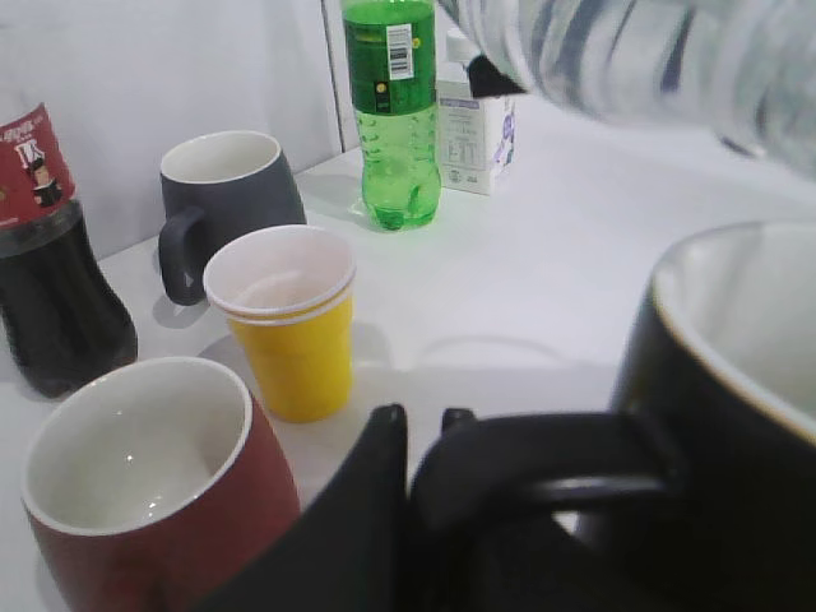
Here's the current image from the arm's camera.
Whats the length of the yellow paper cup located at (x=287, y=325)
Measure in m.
Around 0.099 meters, longest side.
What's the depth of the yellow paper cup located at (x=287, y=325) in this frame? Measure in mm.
Looks like 278 millimeters.
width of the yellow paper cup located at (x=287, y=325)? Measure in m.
Something like 0.058 meters.
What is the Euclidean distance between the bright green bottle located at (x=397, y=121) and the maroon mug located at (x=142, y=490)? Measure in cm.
Roughly 28.0 centimeters.
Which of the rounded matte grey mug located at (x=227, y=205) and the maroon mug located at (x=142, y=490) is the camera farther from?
The farther one is the rounded matte grey mug.
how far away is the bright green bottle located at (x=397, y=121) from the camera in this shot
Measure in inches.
Estimated at 16.9 inches.
